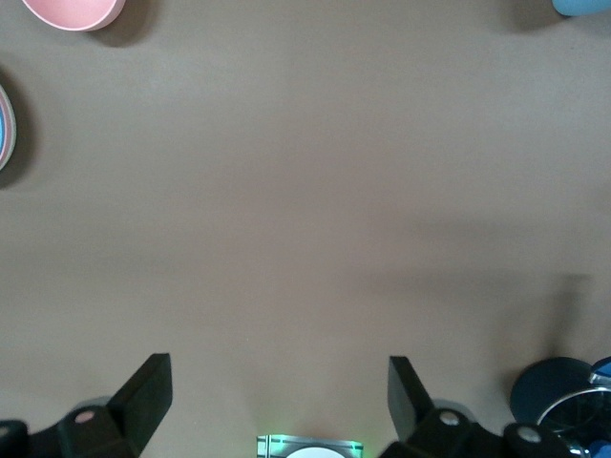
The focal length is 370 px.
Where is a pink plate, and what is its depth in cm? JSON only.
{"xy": [67, 14], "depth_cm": 48.0}
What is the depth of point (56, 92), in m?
0.53
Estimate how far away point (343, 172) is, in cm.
54.0
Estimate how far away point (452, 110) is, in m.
0.51
